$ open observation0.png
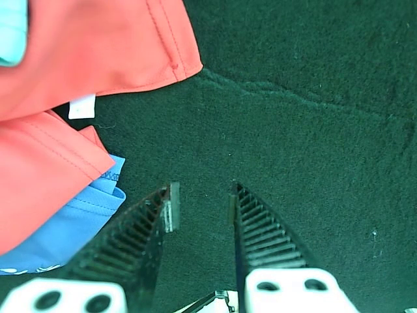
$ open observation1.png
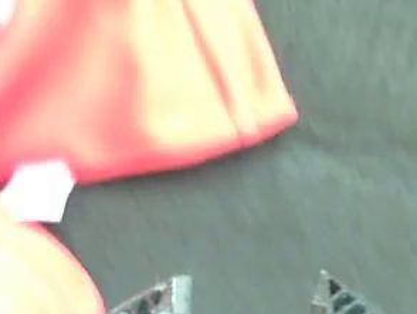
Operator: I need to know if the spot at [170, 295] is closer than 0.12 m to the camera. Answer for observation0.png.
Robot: No
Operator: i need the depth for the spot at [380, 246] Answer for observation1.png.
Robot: Approximately 0.194 m
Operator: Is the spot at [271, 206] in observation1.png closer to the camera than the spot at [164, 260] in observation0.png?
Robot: Yes
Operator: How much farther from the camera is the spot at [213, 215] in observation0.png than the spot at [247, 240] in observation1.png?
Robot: 0.049 m
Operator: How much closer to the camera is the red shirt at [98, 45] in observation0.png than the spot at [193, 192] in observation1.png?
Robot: 0.036 m
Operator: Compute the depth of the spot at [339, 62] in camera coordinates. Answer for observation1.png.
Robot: Approximately 0.201 m
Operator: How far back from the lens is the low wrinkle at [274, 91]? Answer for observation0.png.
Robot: Approximately 0.212 m
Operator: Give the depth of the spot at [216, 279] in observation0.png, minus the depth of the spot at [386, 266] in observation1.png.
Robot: 0.086 m
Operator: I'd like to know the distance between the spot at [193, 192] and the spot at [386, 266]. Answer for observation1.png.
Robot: Approximately 0.064 m
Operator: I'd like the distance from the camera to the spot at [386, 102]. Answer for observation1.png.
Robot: Approximately 0.197 m
